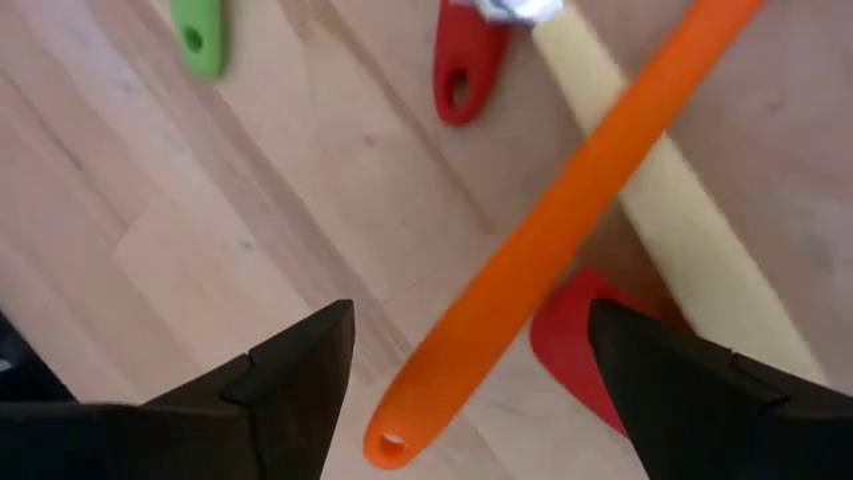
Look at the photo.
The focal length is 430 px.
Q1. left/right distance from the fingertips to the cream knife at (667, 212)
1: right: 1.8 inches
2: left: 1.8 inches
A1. 1: right: 1.8 inches

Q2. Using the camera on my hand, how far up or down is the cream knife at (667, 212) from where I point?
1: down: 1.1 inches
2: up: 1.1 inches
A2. 2: up: 1.1 inches

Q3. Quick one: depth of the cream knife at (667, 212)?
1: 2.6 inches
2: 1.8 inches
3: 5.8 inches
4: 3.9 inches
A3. 4: 3.9 inches

